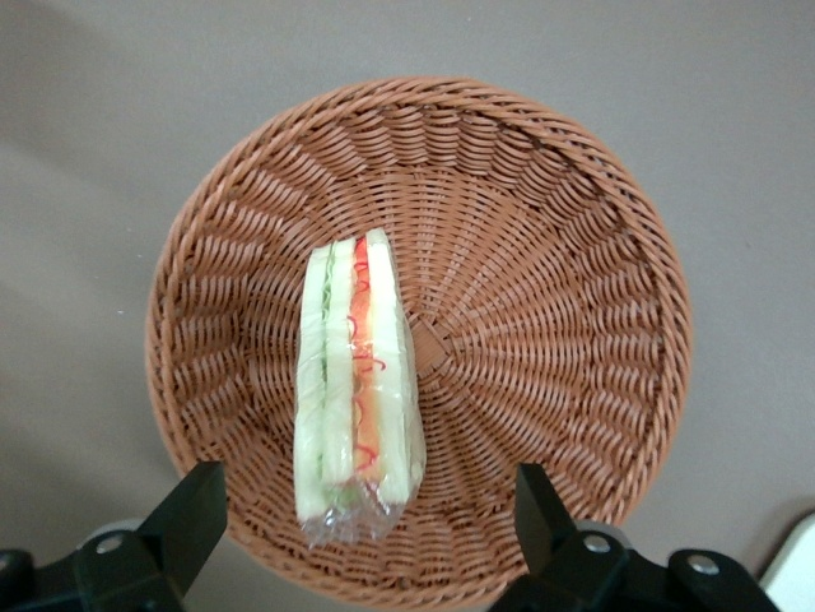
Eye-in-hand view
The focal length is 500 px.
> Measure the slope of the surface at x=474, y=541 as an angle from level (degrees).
57°
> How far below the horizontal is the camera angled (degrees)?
83°
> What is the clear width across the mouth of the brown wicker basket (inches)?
10.7 inches
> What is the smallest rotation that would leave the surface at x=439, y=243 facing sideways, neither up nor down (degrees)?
87°
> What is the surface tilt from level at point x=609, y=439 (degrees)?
65°
